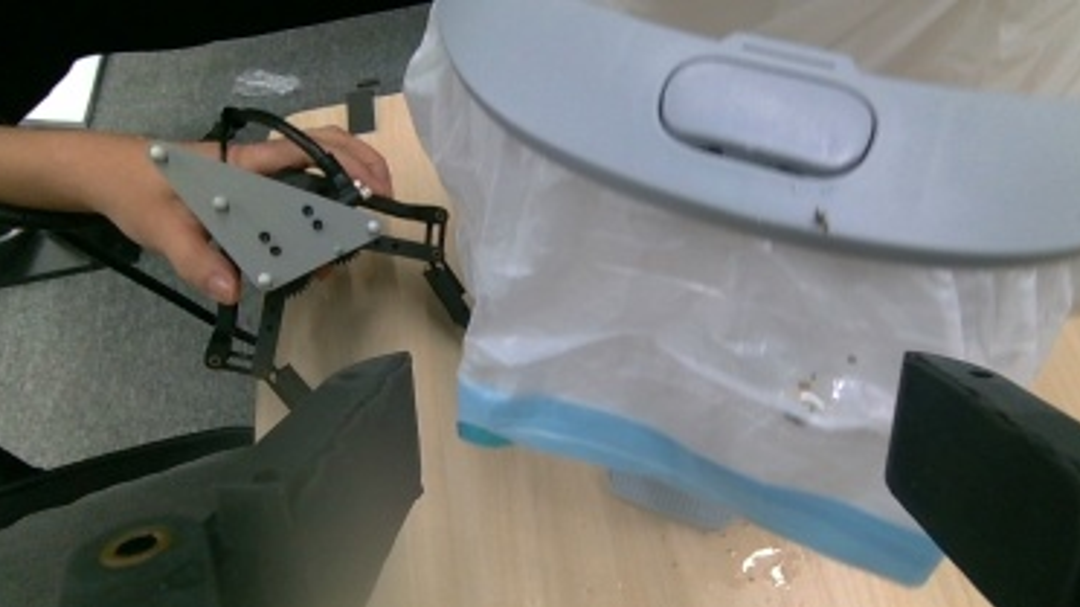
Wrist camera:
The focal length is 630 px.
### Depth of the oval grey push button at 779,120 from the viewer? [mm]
It's 121 mm away.

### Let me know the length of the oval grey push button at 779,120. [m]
I make the oval grey push button at 779,120 about 0.041 m.

